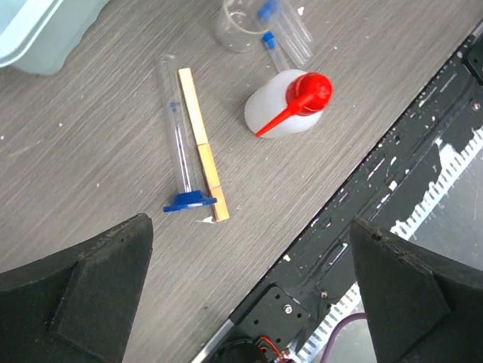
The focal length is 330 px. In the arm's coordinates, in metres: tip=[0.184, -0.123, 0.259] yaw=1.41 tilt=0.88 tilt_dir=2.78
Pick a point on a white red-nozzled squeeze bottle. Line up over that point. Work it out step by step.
White red-nozzled squeeze bottle: pixel (286, 104)
Going straight down, the gripper lands at: (205, 193)
Error right in the picture ≈ 0.063 m
Error up in the picture ≈ 0.082 m
Picture right, in the arm's axes = (cos(yaw), sin(yaw)) = (cos(1.41), sin(1.41)) = (0.160, 0.987)
Picture up, in the arm's axes = (-sin(yaw), cos(yaw)) = (-0.987, 0.160)
Move = error right × picture right + error up × picture up = 0.063 × (0.160, 0.987) + 0.082 × (-0.987, 0.160) = (-0.071, 0.075) m
Goal = tip + move = (0.184, -0.123) + (-0.071, 0.075) = (0.113, -0.048) m
Distance to move = √((-0.071)² + 0.075²) = 0.103 m
Lined up before the move (within 0.02 m)? 0.103 ≥ 0.02, so no
